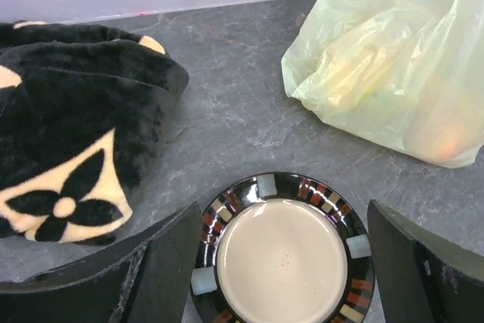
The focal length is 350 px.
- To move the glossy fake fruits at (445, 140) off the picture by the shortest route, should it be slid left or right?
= right
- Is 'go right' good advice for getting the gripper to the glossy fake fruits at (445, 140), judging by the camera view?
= yes
